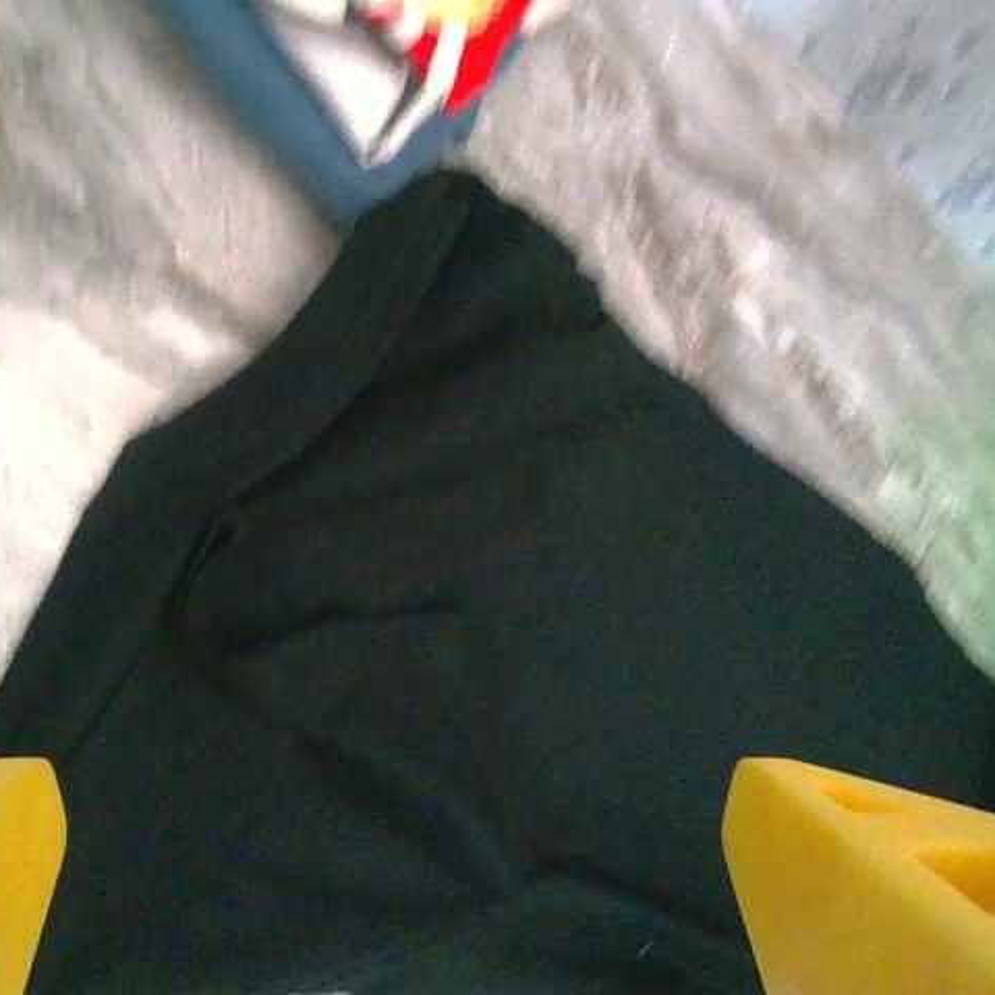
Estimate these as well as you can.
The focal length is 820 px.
How far does the blue shirt at (289, 104) sit to either side of the jaws (millimeters)?
39 millimetres left or so.
In the gripper's frame, where vertically is the blue shirt at (289, 104) compared with the gripper's line of pointing (millimeters)?
Looks like 74 millimetres up.
What distance along the pointing axis separates the jaws from the blue shirt at (289, 104) (millimeters)?
The blue shirt at (289, 104) is 269 millimetres ahead.
